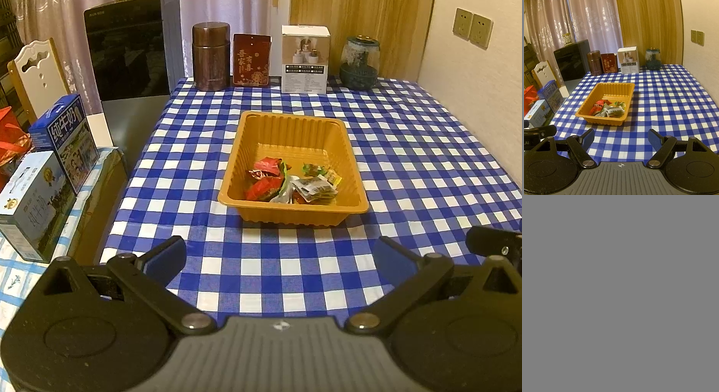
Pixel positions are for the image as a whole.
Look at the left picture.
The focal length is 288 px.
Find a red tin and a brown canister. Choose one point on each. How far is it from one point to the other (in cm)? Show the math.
Red tin: pixel (251, 60), depth ≈ 78.9 cm
Brown canister: pixel (210, 55), depth ≈ 75.5 cm
Difference in the image plane ≈ 11.3 cm
Depth difference = 78.9 - 75.5 = 3.4 cm
Straight-line distance = √(difference in the image plane² + depth difference²) = √(11.3² + 3.4²) = 11.8 cm
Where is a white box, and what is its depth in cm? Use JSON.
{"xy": [306, 60], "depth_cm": 76.5}
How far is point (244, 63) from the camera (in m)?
0.79
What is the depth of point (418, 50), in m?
0.90
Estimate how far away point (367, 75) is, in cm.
83.5
